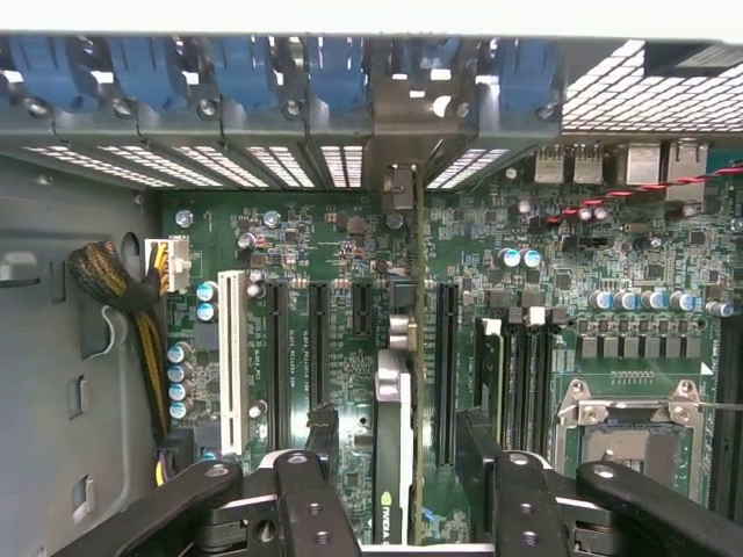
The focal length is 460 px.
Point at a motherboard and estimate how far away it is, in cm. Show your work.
Location: (571, 324)
Endpoints: (168, 375), (718, 343)
Size in the image = √((718 − 168)² + (375 − 343)²) = 551 px
Real size ≈ 27.1 cm
Depth = focal length × real size ÷ size in the image = 460 × 27.1 ÷ 551 = 22.6 cm
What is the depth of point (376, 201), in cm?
21.8
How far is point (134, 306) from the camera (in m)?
0.163
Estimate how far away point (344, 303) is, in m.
0.221
